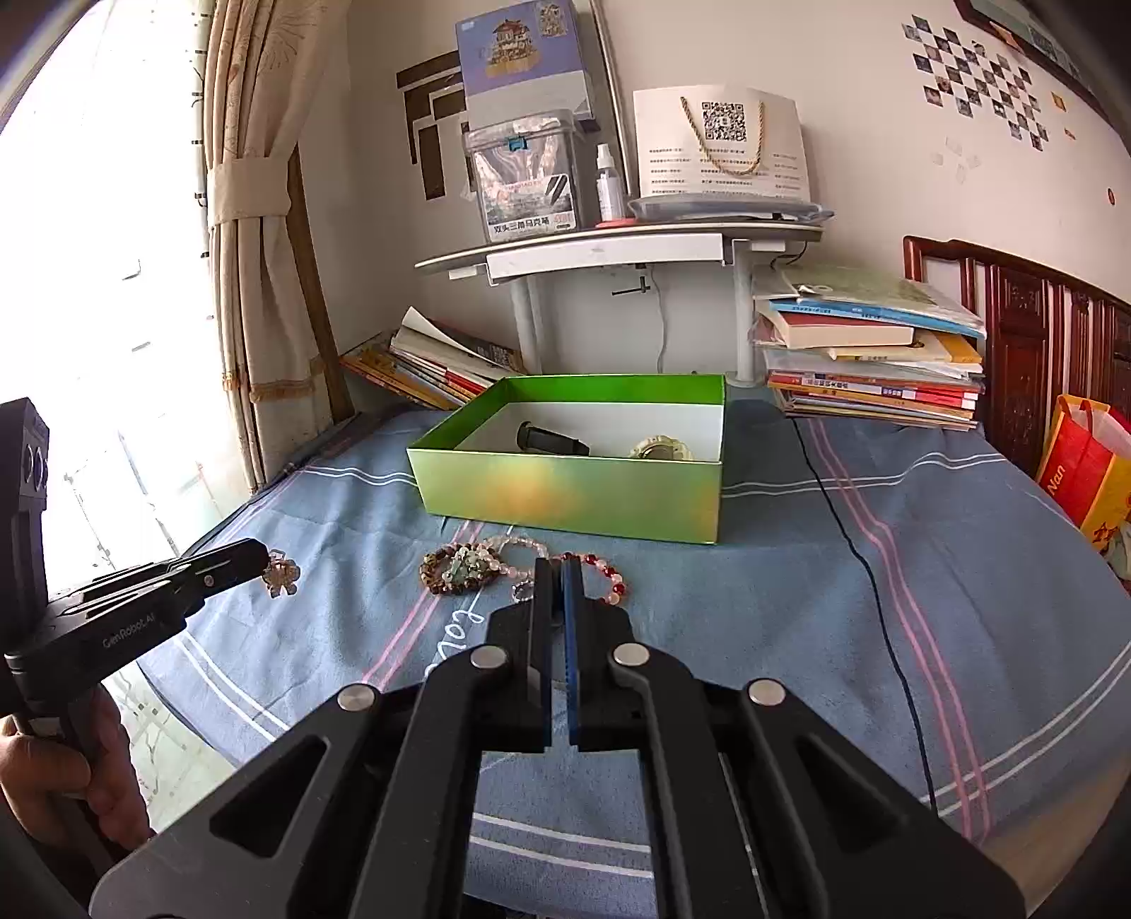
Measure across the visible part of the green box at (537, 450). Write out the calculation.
Actual span ≈ 30.8 cm
Endpoints: (412, 444), (721, 459)
Span in pixels = √((721 - 412)² + (459 - 444)²) = 309 px
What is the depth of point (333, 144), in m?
0.560
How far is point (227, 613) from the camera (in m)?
0.302
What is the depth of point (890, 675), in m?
0.178
